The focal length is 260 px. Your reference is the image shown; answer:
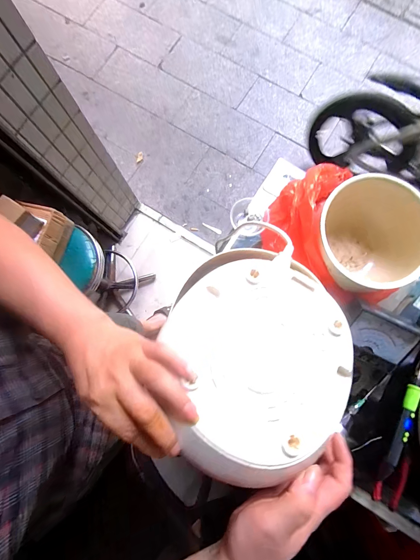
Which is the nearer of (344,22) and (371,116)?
(371,116)

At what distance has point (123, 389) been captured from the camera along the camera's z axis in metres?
0.239

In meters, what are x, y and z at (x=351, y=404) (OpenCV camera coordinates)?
(0.265, 0.234, 0.462)

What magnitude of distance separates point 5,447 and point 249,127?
6.158 feet

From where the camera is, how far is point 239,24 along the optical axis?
188.2cm

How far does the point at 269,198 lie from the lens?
58.9 cm

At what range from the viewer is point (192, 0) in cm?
197.6

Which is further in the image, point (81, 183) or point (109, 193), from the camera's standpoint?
point (109, 193)

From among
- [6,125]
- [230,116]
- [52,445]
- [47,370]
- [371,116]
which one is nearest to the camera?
[52,445]

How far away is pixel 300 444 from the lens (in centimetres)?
23.4

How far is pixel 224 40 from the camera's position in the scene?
6.098 feet

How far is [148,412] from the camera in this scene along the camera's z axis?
0.225 m

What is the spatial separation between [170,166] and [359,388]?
63.11 inches

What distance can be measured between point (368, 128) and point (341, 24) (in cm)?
114.4

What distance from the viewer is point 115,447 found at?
0.646 meters

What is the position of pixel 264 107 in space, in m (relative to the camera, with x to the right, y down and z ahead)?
(0.360, -1.106, 1.728)

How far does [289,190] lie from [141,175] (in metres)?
1.407

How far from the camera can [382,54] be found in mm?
1800

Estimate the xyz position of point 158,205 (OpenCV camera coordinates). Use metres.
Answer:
(-0.299, -0.432, 1.597)

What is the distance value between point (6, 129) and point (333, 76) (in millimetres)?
1923

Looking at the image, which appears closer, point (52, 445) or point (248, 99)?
point (52, 445)

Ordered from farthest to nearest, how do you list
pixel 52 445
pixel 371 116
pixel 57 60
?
1. pixel 57 60
2. pixel 371 116
3. pixel 52 445

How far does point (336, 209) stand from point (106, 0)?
2.580m
